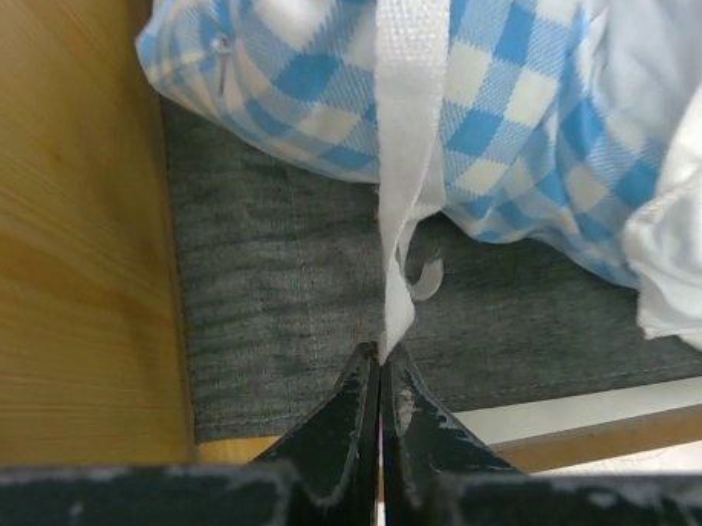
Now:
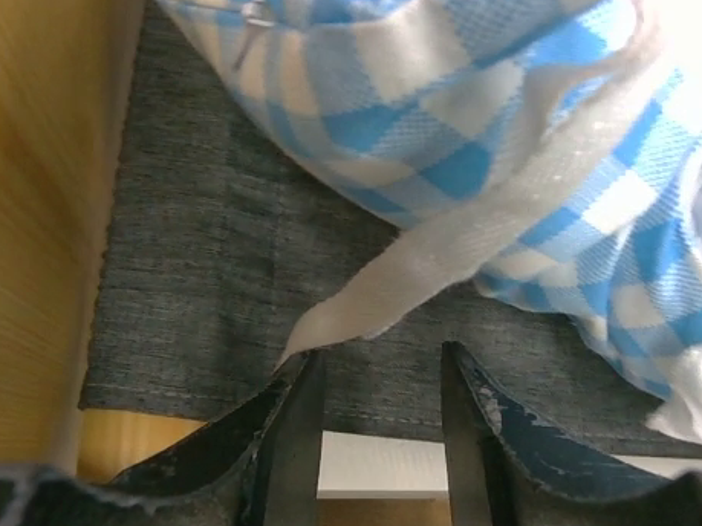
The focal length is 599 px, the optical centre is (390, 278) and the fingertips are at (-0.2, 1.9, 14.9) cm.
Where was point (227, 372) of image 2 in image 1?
[289, 396]
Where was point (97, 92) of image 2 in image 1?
[148, 218]
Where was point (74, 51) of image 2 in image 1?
[120, 205]
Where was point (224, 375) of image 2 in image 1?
[287, 399]
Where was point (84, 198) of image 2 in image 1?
[159, 299]
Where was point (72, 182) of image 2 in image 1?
[149, 293]
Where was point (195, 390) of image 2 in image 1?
[269, 415]
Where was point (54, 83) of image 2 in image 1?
[113, 238]
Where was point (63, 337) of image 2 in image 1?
[173, 400]
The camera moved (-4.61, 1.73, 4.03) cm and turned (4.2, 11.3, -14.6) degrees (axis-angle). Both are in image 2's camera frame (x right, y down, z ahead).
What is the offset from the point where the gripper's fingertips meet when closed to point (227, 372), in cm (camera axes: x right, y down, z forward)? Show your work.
In image 1: (289, 396)
Lens distortion: small
Corrected for the turn = (289, 396) rotated by (-4.2, -11.3, 14.6) degrees = (125, 403)
Shift in x = 125 - 227 = -102 px
Pixels from centre = 125 - 390 = -265 px
Depth = (focal length * move right - pixels from centre * move ahead) / shift = (599 * (-4.61) - (-265) * 4.03) / (-102) = (-2761.39 - (-1067.95)) / (-102) = -1693.44 / (-102) = 16.6 cm
Right of the camera = (x - centre x) * depth / focal length = (227 - 390) * 16.6 / 599 = -4.5 cm
Down from the camera = (y - centre y) * depth / focal length = (372 - 278) * 16.6 / 599 = 2.6 cm
Offset = (right, down, depth) - fingertips = (-4.5, 2.6, 16.6) - (-0.2, 1.9, 14.9) = (-4.3, 0.7, 1.7) cm
Would closing now pinch that exact spot? maybe
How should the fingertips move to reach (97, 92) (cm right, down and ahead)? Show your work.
In image 1: (148, 218)
Lens distortion: small
Corrected for the turn = (148, 218) rotated by (-4.2, -11.3, 14.6) degrees = (22, 177)
Shift in y = 177 - 92 = 85 px
Pixels from centre = 177 - 278 = -101 px
Depth = (focal length * move down - pixels from centre * move ahead) / shift = (599 * 1.73 - (-101) * 4.03) / 85 = (1036.27 - (-407.03)) / 85 = 1443.3 / 85 = 17.0 cm
Right of the camera ≈ -8.5 cm
Down from the camera ≈ -5.4 cm
Offset = (right, down, depth) - fingertips = (-8.5, -5.4, 17.0) - (-0.2, 1.9, 14.9) = (-8.3, -7.3, 2.1) cm
Would closing now pinch that exact spot? no
